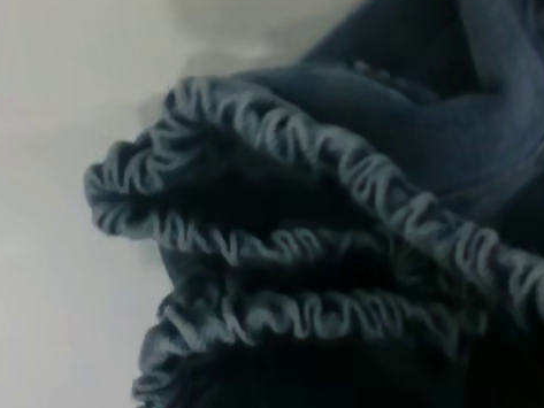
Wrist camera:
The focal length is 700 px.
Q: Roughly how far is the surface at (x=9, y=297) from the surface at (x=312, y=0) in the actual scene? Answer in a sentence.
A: A straight line from the surface at (x=9, y=297) to the surface at (x=312, y=0) would be 15.2 cm long.
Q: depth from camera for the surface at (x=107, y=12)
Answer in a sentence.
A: Measured from the camera, the surface at (x=107, y=12) is 24.5 cm away.
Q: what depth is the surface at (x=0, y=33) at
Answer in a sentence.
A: From where the picture was taken, the surface at (x=0, y=33) is about 24.6 cm away.
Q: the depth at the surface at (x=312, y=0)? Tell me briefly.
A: The surface at (x=312, y=0) is at a depth of 24.6 cm.
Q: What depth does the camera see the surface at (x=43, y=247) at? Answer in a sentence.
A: In camera coordinates, the surface at (x=43, y=247) has a depth of 25.8 cm.
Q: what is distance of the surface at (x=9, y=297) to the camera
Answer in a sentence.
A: Looking through the camera, the surface at (x=9, y=297) is about 26.0 cm away.
